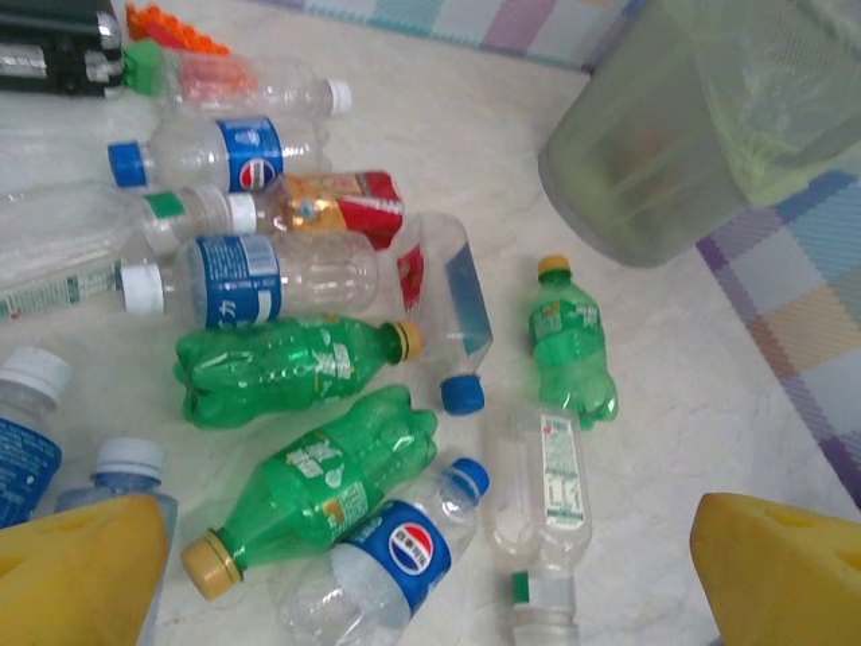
- If you stuck a marker halfway between the green bottle at (306, 494) and the blue-labelled bottle at (129, 463), which side of the marker would the blue-labelled bottle at (129, 463) be on, left or right?
- left
- After turning this image 90 degrees to the left, is the blue-labelled bottle at (129, 463) in the top or bottom half?
- bottom
